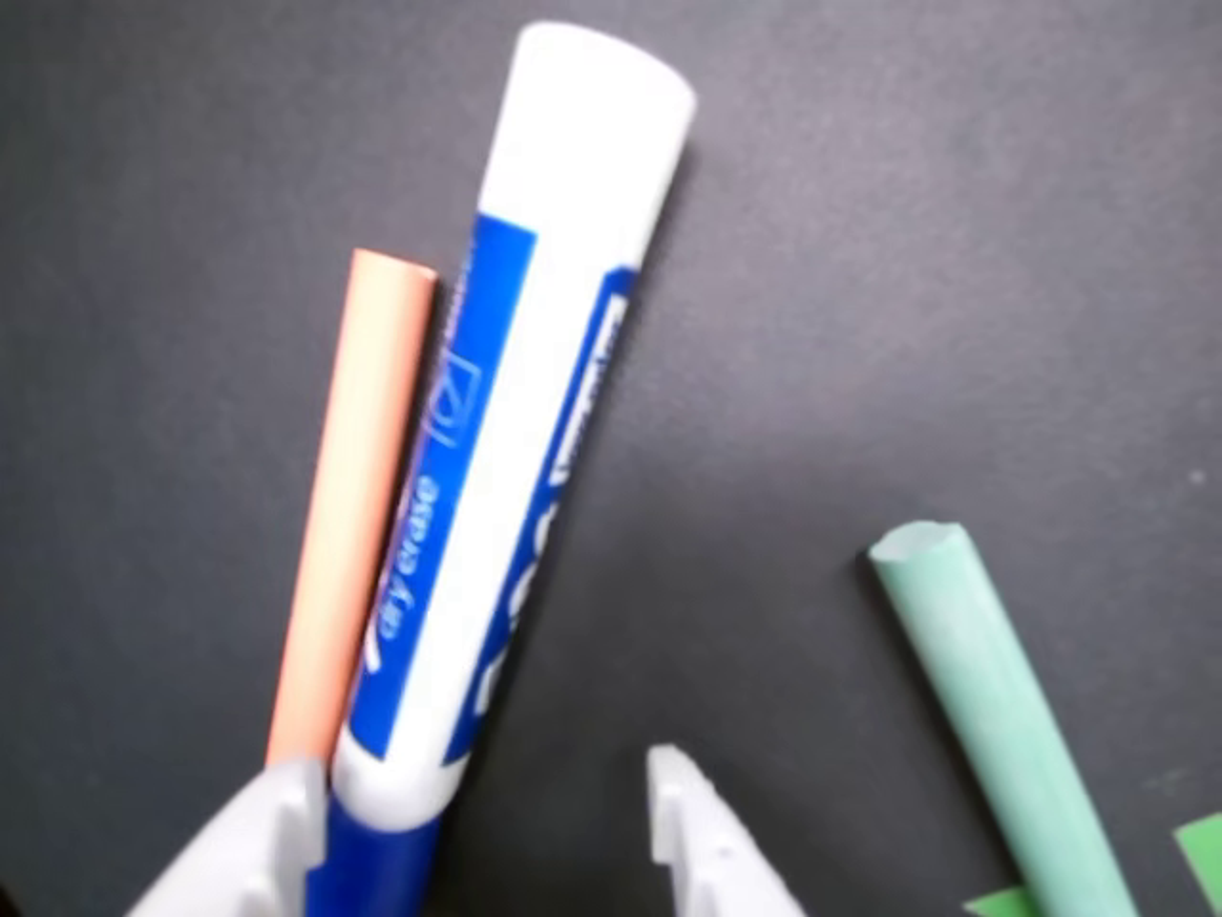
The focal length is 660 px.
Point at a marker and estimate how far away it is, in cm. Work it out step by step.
Position in the image: (516, 478)
Opposite edges: (413, 463), (557, 500)
Span in pixels = sqrt((557 - 413)^2 + (500 - 463)^2) = 149 px
Actual span: about 1.6 cm
Depth = focal length * actual span / span in pixels = 660 * 1.6 / 149 = 7.1 cm
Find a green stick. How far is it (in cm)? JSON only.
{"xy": [984, 698], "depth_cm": 7.0}
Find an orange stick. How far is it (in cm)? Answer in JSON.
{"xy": [354, 516], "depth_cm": 8.9}
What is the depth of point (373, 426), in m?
0.09
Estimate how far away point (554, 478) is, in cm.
7.2
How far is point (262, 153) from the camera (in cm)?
8.7
